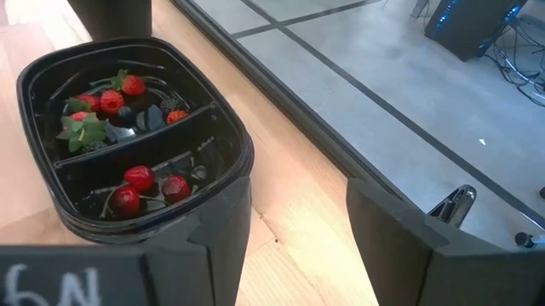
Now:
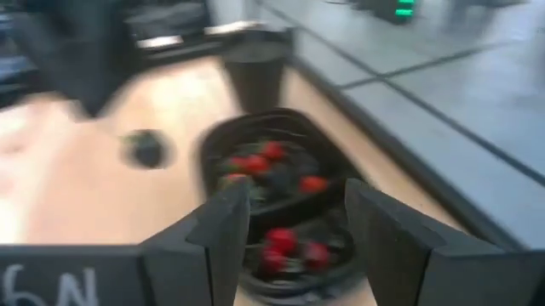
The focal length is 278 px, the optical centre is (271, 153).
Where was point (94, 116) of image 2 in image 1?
out of view
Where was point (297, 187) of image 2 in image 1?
[157, 122]
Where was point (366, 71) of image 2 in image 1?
[266, 18]
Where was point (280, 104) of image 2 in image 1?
[143, 33]
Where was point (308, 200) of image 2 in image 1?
[167, 133]
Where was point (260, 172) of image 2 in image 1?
[114, 110]
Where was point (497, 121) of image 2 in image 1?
[374, 69]
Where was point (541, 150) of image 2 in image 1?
[402, 93]
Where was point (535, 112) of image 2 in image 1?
[400, 62]
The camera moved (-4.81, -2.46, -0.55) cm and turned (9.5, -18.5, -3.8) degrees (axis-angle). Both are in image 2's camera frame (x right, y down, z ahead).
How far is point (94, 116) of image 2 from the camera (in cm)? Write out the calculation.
Same point in image 1: out of view, so can't triangulate
Depth ≈ 15.7 cm
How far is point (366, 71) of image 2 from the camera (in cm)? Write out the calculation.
Same point in image 1: (266, 18)
Lens distortion: small
Corrected for the turn = (266, 18) rotated by (-9.5, 18.5, 3.8) degrees = (364, 69)
Disparity in x = 364 - 366 = -2 px, too small to triangulate
Depth ≈ 236.3 cm
